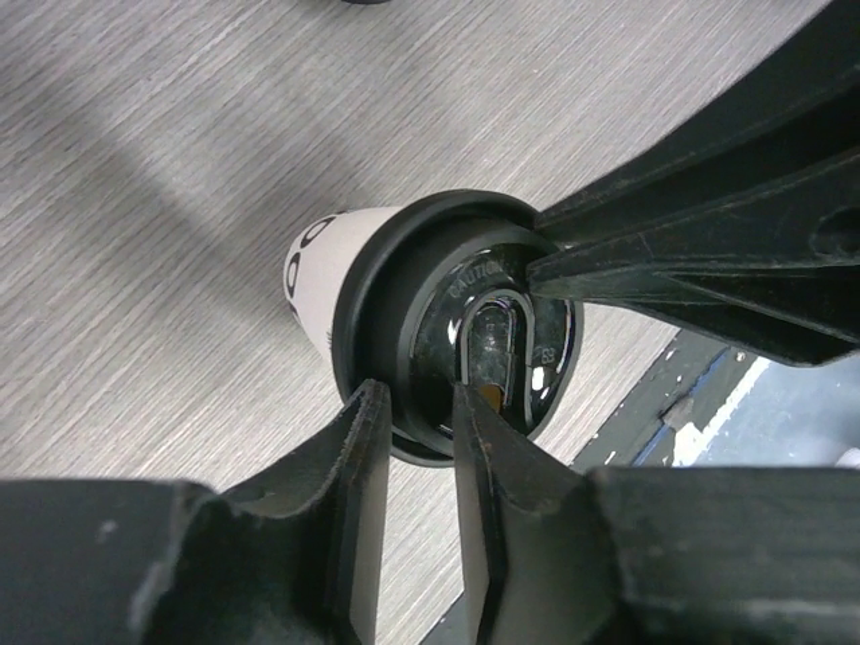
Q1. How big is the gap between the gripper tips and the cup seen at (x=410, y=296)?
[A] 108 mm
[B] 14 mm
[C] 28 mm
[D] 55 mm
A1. C

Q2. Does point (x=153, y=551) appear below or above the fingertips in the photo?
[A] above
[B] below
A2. B

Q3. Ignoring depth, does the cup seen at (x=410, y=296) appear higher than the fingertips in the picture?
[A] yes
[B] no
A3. A

